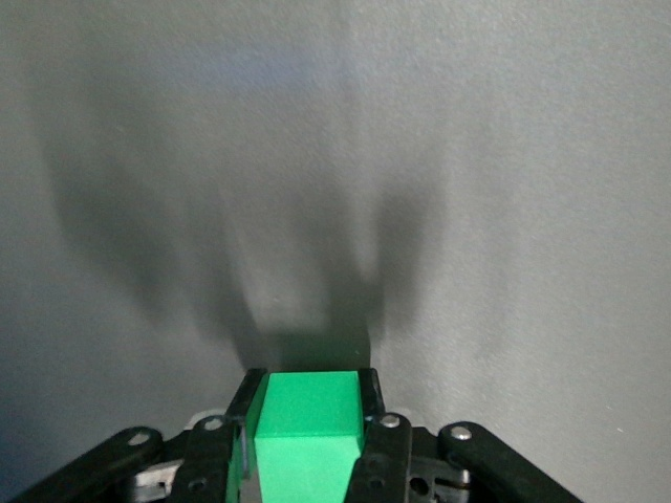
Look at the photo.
(1) Depth check: is the point at (589, 289) in front of the point at (230, 414) from the camera's point of view? Yes or no?
Solution: no
(2) In three-dimensional space, how far apart are the green cube at (308, 433) and the point at (84, 213) (centimetres)? Digits only.
Solution: 11.4
(3) Of the point at (493, 340) and the green cube at (308, 433), which has the smaller depth?
Solution: green cube at (308, 433)
